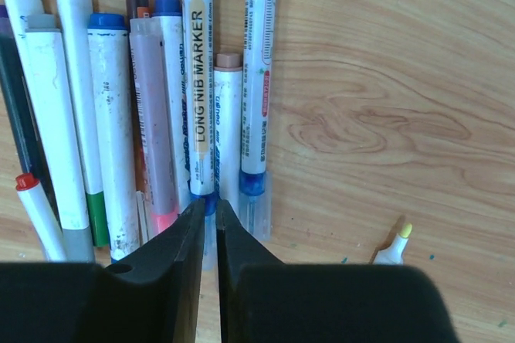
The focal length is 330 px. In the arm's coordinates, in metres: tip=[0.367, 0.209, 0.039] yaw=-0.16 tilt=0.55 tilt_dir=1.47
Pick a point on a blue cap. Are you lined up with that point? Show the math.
Blue cap: pixel (107, 22)
Where the gripper would land: (213, 191)
Error right in the picture ~ -0.038 m
Error up in the picture ~ 0.077 m
Picture right, in the arm's axes = (cos(yaw), sin(yaw)) = (cos(-0.16), sin(-0.16)) = (0.987, -0.159)
Picture up, in the arm's axes = (-sin(yaw), cos(yaw)) = (0.159, 0.987)
Move = error right * picture right + error up * picture up = -0.038 * (0.987, -0.159) + 0.077 * (0.159, 0.987) = (-0.025, 0.082) m
New position = tip + move = (0.367, 0.209) + (-0.025, 0.082) = (0.342, 0.291) m
Length of the move = sqrt((-0.025)**2 + 0.082**2) = 0.086 m
Lined up (within 0.02 m)? 0.086 >= 0.02, so no
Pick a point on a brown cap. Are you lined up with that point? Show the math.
Brown cap: pixel (228, 60)
Where the gripper would land: (213, 191)
Error right in the picture ~ 0.008 m
Error up in the picture ~ 0.063 m
Picture right, in the arm's axes = (cos(yaw), sin(yaw)) = (cos(-0.16), sin(-0.16)) = (0.987, -0.159)
Picture up, in the arm's axes = (-sin(yaw), cos(yaw)) = (0.159, 0.987)
Move = error right * picture right + error up * picture up = 0.008 * (0.987, -0.159) + 0.063 * (0.159, 0.987) = (0.018, 0.061) m
New position = tip + move = (0.367, 0.209) + (0.018, 0.061) = (0.385, 0.270) m
Length of the move = sqrt(0.018**2 + 0.061**2) = 0.064 m
Lined up (within 0.02 m)? 0.064 >= 0.02, so no
